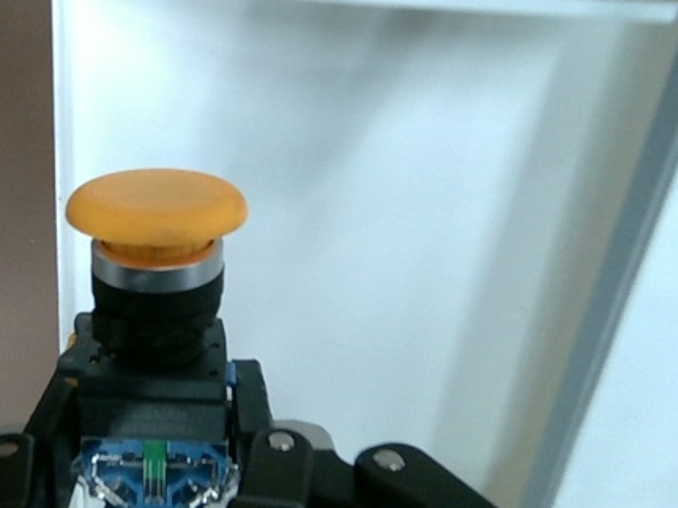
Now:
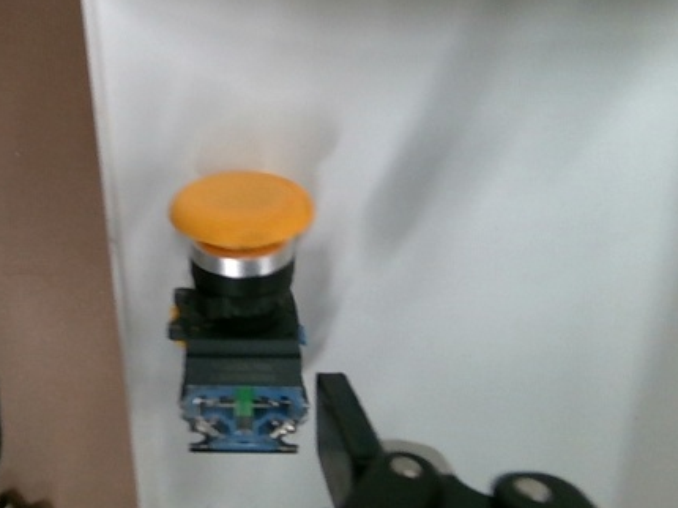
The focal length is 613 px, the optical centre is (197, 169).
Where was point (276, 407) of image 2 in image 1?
moved
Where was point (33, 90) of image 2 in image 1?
out of view
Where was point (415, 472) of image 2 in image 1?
on the gripper
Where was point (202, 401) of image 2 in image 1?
moved
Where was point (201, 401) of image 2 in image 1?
moved
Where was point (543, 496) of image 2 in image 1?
on the gripper
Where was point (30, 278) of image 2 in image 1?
out of view
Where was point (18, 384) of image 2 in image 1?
out of view
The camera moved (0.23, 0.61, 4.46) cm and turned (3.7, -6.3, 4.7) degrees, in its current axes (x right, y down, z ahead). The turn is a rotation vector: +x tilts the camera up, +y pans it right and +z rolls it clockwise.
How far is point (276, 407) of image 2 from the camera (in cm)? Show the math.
Match in image 1: it moved, so can't triangulate
Depth ≈ 16.3 cm
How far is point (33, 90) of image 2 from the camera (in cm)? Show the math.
Match in image 1: out of view, so can't triangulate
Depth ≈ 39.8 cm
